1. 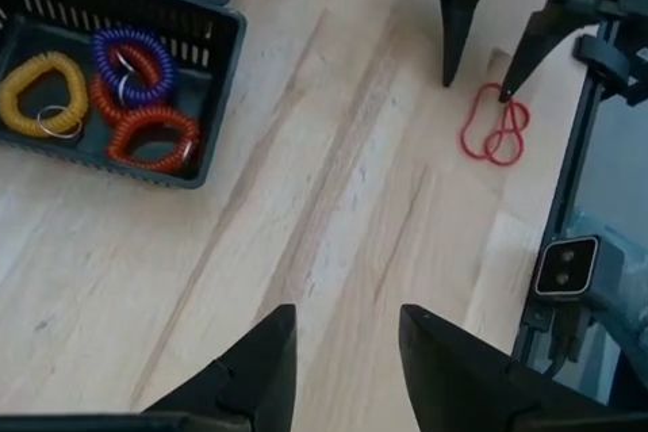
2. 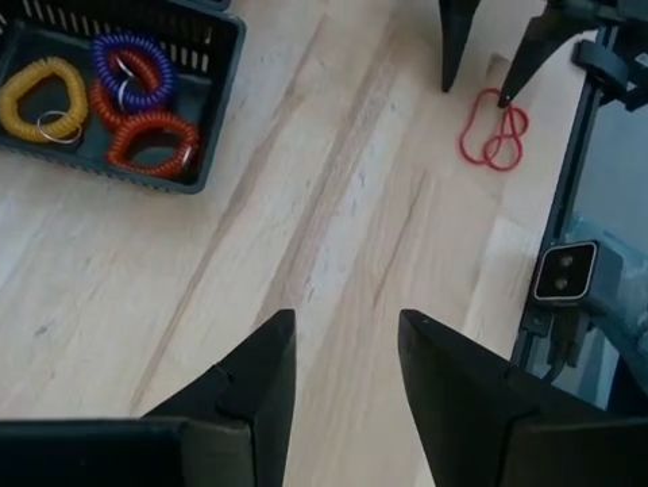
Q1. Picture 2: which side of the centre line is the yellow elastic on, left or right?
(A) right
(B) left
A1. B

